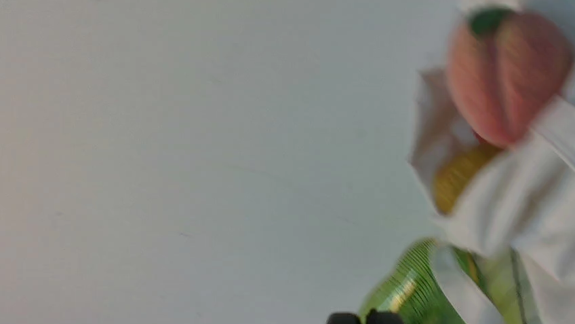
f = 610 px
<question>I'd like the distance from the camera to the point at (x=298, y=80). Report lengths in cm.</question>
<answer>62.9 cm</answer>
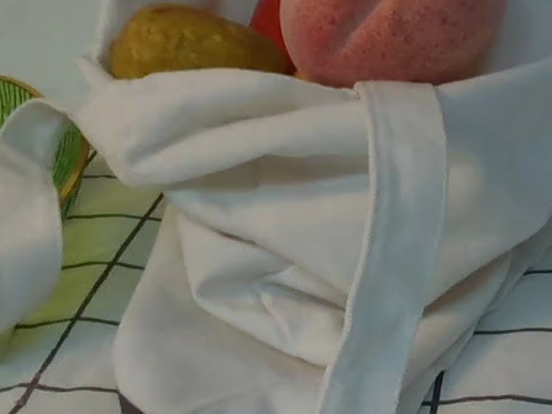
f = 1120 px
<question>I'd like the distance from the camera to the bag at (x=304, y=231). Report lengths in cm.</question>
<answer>39.4 cm</answer>
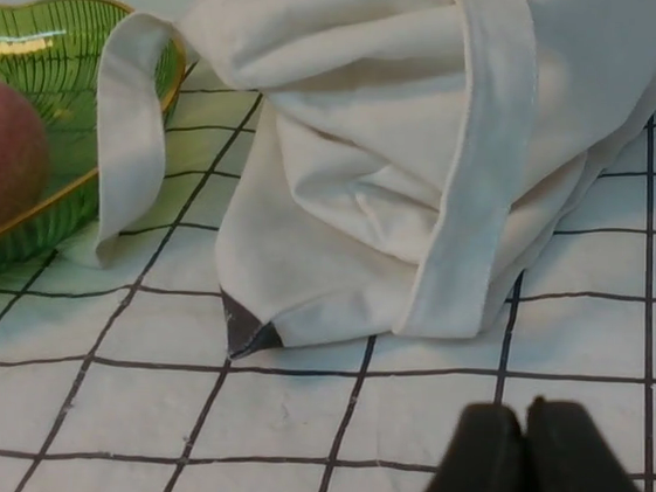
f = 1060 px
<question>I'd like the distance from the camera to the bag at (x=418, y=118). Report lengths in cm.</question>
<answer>38.5 cm</answer>
